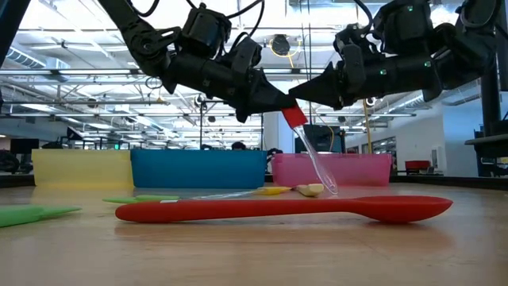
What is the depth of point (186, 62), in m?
0.41
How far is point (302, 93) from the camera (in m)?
0.41
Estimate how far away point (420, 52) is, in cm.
36.8
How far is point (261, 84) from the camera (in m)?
0.41
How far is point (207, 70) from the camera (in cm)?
40.5
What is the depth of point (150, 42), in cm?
39.4
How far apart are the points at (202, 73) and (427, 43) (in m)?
0.34
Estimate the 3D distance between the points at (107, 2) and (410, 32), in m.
0.46
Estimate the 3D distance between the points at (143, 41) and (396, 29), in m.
0.38
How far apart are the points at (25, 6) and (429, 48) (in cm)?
63.9
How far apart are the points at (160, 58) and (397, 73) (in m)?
0.35
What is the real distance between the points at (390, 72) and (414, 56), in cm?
4.1
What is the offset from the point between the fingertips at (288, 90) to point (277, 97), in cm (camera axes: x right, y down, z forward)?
-2.0, 1.3, -1.6
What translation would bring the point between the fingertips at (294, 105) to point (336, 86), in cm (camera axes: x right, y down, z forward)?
5.5, -2.0, -4.4
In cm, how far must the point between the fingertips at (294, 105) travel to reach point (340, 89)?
7.6
